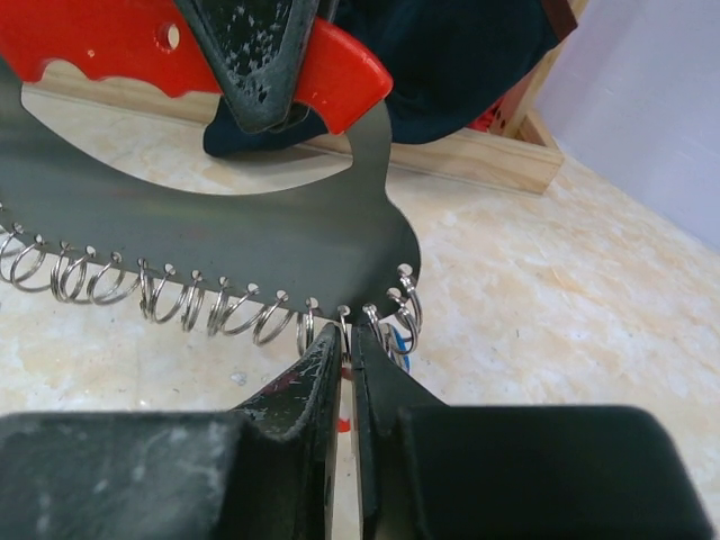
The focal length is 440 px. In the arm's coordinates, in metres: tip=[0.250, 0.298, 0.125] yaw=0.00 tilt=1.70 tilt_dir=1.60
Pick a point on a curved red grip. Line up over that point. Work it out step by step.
Curved red grip: at (110, 38)
Going straight down, the gripper lands at: (348, 333)
Gap right in the image ~ -0.082 m
Gap up in the image ~ 0.032 m
Image right, in the arm's axes = (cos(yaw), sin(yaw)) = (cos(0.00), sin(0.00)) = (1.000, 0.000)
Image up, in the arm's axes = (-sin(yaw), cos(yaw)) = (0.000, 1.000)
Move = gap right * image right + gap up * image up = -0.082 * (1.000, 0.000) + 0.032 * (0.000, 1.000) = (-0.082, 0.032) m
Target = tip + move = (0.250, 0.298) + (-0.082, 0.032) = (0.168, 0.330) m
Distance to move = sqrt((-0.082)**2 + 0.032**2) = 0.088 m
Lined up already (within 0.02 m)? 0.088 >= 0.02, so no
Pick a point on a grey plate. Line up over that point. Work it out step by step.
Grey plate: at (329, 241)
Going straight down, the gripper lands at: (348, 333)
Gap right in the image ~ -0.013 m
Gap up in the image ~ 0.011 m
Image right, in the arm's axes = (cos(yaw), sin(yaw)) = (cos(0.00), sin(0.00)) = (1.000, 0.000)
Image up, in the arm's axes = (-sin(yaw), cos(yaw)) = (0.000, 1.000)
Move = gap right * image right + gap up * image up = -0.013 * (1.000, 0.000) + 0.011 * (0.000, 1.000) = (-0.013, 0.011) m
Target = tip + move = (0.250, 0.298) + (-0.013, 0.011) = (0.237, 0.309) m
Distance to move = sqrt((-0.013)**2 + 0.011**2) = 0.017 m
Lined up already (within 0.02 m)? 0.017 < 0.02, so yes
